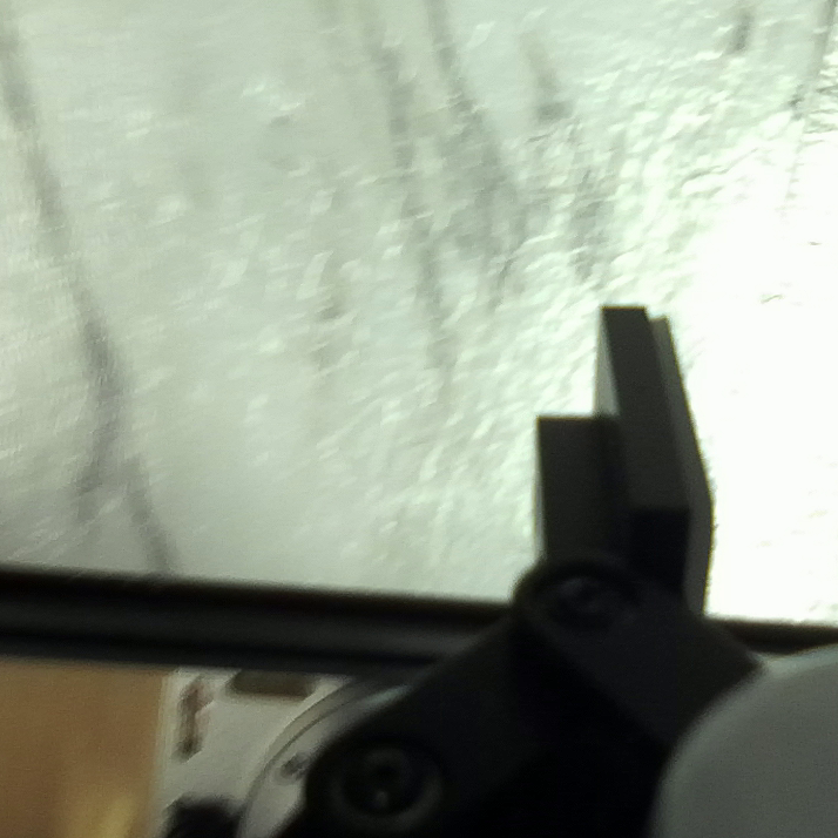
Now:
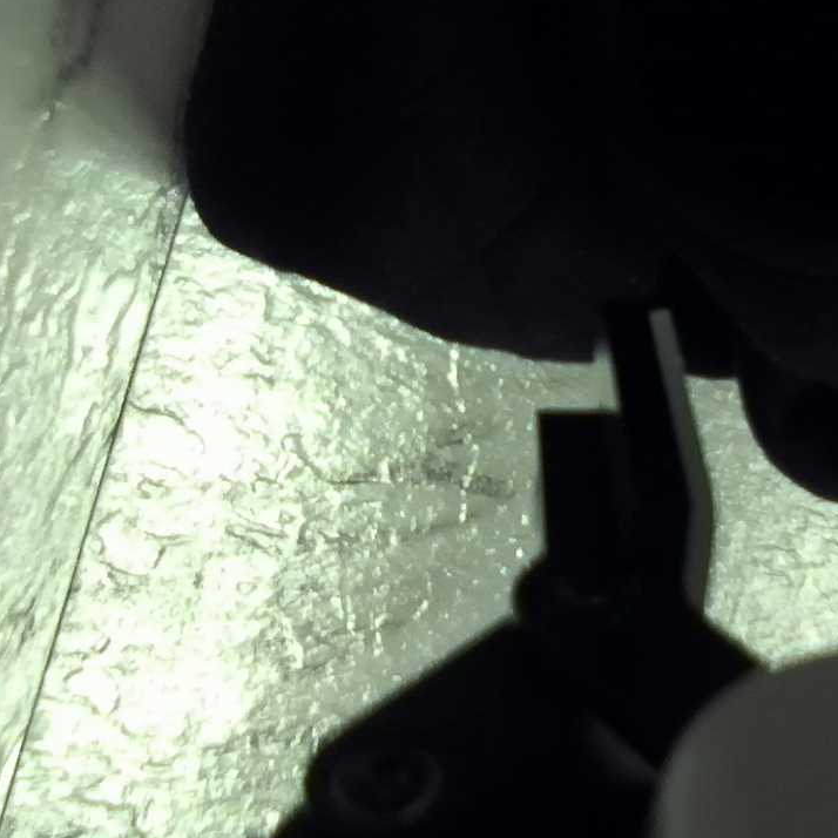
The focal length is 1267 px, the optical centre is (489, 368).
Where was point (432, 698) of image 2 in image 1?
on the gripper
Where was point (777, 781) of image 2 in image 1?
on the gripper
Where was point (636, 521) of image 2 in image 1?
on the gripper
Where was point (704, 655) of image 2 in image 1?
on the gripper
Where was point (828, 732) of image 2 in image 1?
on the gripper
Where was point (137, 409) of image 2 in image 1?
out of view
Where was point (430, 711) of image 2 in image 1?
on the gripper
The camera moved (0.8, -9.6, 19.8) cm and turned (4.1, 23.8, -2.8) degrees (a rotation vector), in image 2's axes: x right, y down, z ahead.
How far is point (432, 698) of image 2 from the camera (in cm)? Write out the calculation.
In image 1: it moves with the camera, so can't triangulate
Depth by eye: about 9.9 cm
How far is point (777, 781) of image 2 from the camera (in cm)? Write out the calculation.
In image 1: it moves with the camera, so can't triangulate
Depth by eye: about 6.9 cm
